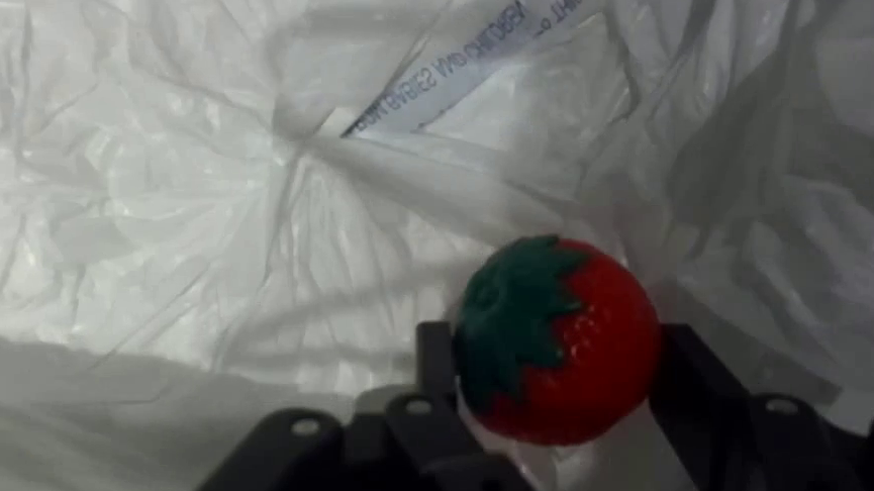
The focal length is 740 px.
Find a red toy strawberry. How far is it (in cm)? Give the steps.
Location: (565, 353)
Edges: (536, 443), (577, 240)
Span in the image = √((577 − 536)² + (443 − 240)²) = 207 px
True span ≈ 4.4 cm
Distance from the camera = focal length × true span / span in the image = 740 × 4.4 / 207 = 15.7 cm
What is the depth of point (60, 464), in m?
0.190
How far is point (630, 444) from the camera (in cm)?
18.1
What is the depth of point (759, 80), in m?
0.158
